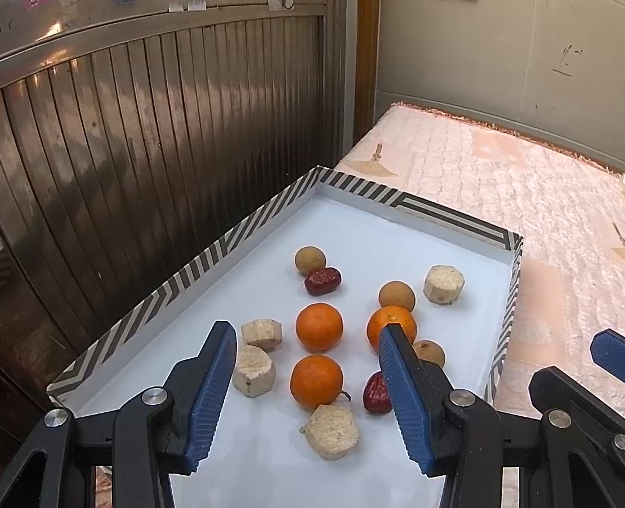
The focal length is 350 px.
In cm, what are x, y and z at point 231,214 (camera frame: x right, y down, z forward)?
(-12.1, -5.8, 50.7)

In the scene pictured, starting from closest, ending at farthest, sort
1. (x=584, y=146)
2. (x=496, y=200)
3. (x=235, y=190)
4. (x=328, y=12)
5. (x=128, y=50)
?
(x=128, y=50)
(x=496, y=200)
(x=235, y=190)
(x=328, y=12)
(x=584, y=146)

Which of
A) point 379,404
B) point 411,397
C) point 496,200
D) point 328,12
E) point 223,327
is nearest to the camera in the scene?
point 411,397

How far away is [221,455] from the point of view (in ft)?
0.570

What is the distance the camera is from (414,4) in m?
0.640

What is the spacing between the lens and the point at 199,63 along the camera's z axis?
34.1 cm

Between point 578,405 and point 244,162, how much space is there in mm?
492

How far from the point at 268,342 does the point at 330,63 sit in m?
0.626

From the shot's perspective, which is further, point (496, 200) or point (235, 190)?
point (235, 190)

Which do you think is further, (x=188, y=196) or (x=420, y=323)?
(x=188, y=196)

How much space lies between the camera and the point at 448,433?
0.070 metres

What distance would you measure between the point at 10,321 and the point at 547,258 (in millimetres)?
518

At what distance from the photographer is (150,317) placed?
0.224m

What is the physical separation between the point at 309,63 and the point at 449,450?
647 millimetres

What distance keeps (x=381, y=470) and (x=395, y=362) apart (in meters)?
0.114

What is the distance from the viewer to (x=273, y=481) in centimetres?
16.4

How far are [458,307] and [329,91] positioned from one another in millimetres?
573

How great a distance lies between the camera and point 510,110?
69.4 centimetres

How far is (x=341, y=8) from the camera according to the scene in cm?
60.6

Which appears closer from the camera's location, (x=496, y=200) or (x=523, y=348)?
(x=523, y=348)

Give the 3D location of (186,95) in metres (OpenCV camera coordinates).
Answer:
(-0.141, -0.178, 0.342)

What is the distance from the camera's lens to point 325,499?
6.16 inches

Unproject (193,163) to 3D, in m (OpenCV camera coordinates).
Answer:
(-0.144, -0.110, 0.395)
